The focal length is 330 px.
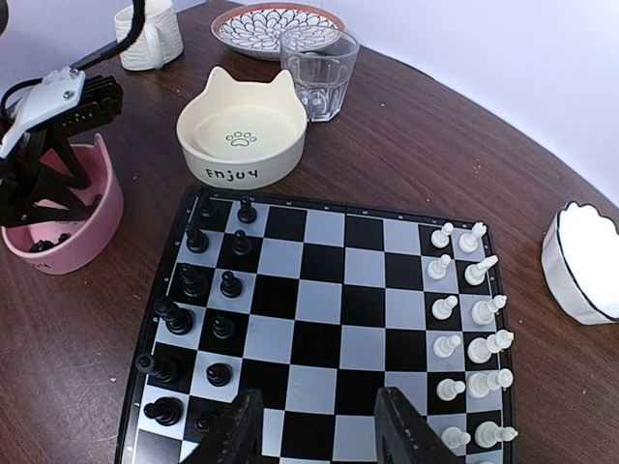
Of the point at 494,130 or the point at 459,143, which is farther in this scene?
the point at 494,130

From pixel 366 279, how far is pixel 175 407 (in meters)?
0.163

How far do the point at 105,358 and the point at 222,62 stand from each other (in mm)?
408

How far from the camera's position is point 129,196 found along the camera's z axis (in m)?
0.284

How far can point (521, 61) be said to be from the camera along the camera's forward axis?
364 mm

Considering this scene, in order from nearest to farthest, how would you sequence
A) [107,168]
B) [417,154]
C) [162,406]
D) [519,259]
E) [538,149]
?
[162,406]
[107,168]
[519,259]
[417,154]
[538,149]

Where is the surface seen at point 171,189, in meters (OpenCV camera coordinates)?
(-0.136, -0.038, 0.293)

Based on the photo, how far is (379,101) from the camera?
401 mm

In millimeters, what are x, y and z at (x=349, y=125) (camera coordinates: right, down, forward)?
(41, -120, 365)

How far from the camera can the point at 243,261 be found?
0.242m

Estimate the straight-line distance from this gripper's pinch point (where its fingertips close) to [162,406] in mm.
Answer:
137

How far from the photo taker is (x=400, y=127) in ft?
1.227

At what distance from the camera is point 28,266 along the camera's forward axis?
23.1 cm

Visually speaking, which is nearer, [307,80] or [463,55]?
[307,80]

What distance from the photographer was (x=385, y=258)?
0.255 metres

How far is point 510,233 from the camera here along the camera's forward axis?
0.303 m

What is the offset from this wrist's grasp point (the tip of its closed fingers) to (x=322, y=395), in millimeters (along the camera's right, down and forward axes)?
(4, 53, 103)

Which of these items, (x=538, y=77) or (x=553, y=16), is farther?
(x=538, y=77)

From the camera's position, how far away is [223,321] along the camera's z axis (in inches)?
7.87

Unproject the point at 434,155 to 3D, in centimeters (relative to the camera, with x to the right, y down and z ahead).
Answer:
(13.8, -8.5, 35.3)

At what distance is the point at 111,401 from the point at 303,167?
0.268 meters

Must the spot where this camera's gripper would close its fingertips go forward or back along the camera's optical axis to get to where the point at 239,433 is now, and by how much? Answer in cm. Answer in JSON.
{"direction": "back", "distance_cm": 2.3}

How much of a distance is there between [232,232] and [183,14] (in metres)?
0.562

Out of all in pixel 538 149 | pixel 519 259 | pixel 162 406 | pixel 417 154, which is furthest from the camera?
pixel 538 149

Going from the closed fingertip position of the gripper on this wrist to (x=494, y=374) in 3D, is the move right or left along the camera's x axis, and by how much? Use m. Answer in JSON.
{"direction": "right", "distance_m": 0.118}

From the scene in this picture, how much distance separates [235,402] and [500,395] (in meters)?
0.214

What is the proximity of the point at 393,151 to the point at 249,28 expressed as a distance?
1.123ft
